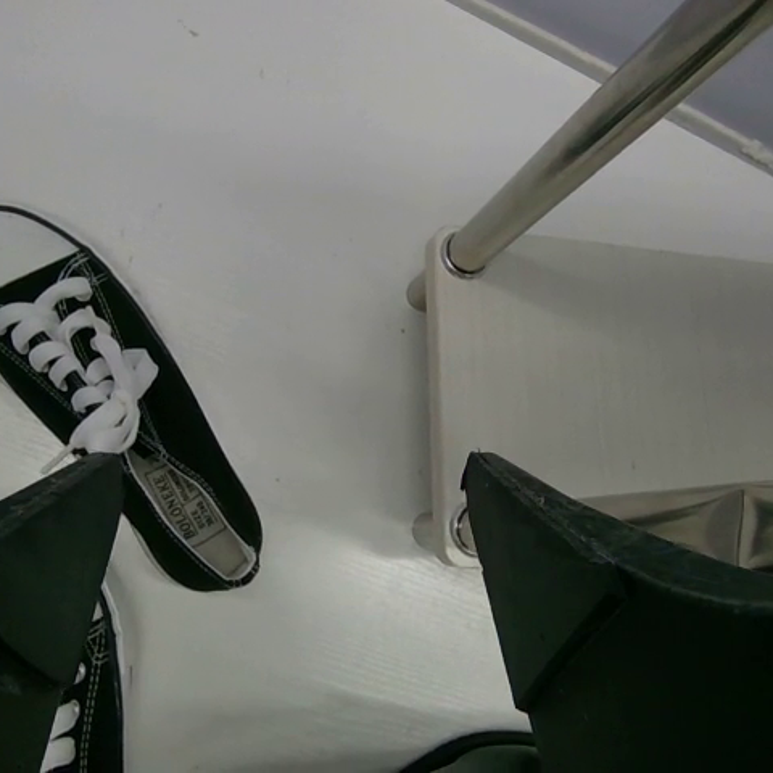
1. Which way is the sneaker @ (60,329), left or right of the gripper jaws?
Left.
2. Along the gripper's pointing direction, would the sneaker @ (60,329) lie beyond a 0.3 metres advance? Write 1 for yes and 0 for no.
0
